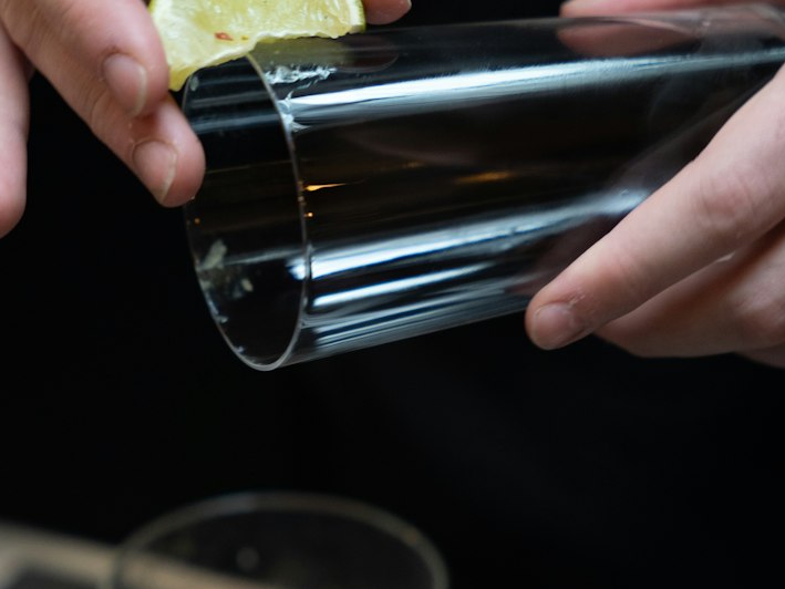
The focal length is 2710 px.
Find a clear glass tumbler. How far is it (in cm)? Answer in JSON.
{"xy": [447, 163], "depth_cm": 55.8}
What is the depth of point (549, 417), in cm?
95.0
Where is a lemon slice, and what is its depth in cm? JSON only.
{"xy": [249, 2], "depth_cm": 56.1}
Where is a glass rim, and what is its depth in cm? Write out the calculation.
Position in the image: (278, 505)
Edge pixels: (100, 588), (447, 578)
Size in pixels = √((447 − 100)² + (588 − 578)²) = 347 px
Real size ≈ 9.7 cm
Distance from the camera = focal length × real size / size in pixels = 2710 × 9.7 / 347 = 75.8 cm
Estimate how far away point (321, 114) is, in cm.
53.6
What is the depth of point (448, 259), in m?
0.568
